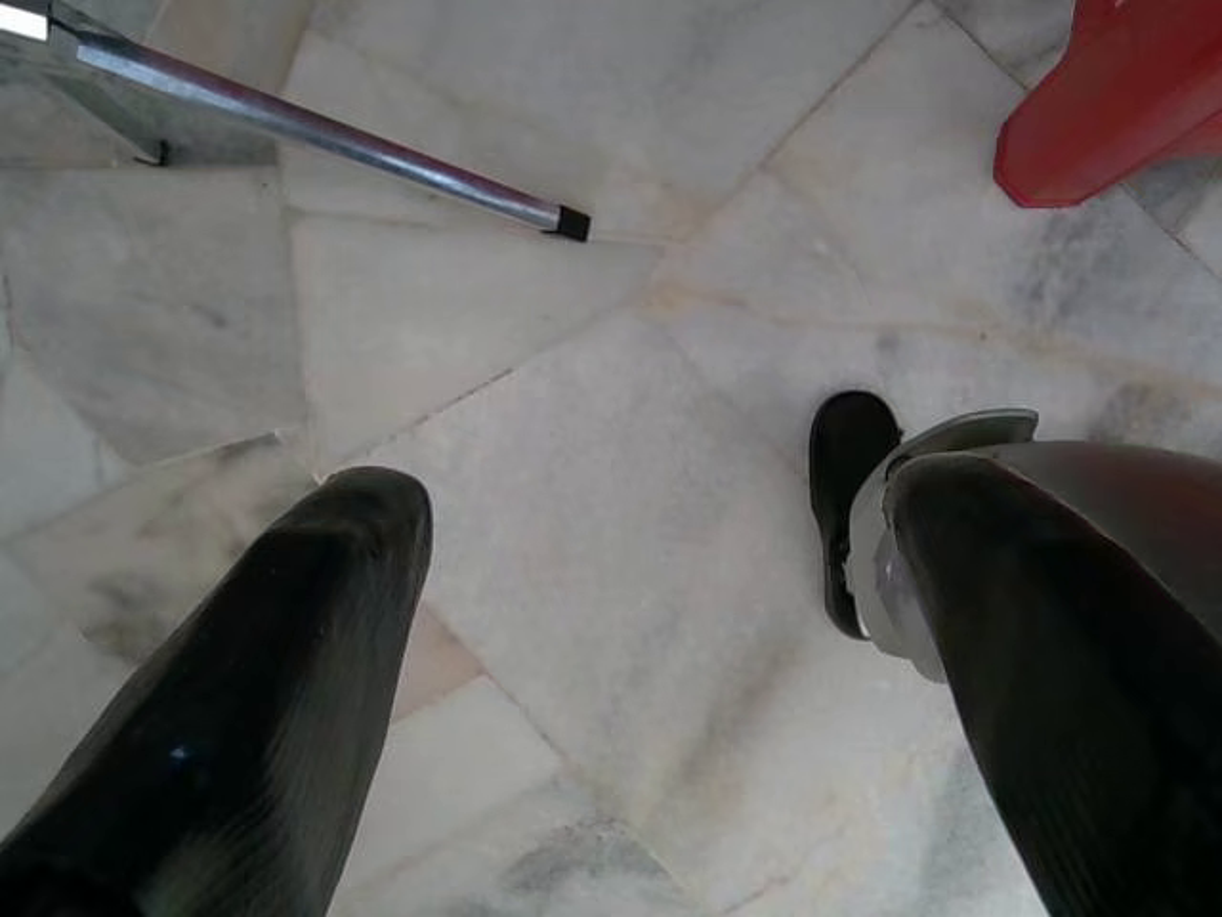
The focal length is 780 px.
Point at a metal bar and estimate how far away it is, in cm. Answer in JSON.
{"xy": [138, 65], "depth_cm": 39.2}
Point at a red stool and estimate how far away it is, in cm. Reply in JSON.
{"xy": [1058, 157], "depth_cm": 52.3}
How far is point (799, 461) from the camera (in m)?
0.63
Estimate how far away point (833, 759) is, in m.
0.65
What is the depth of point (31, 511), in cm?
75.2
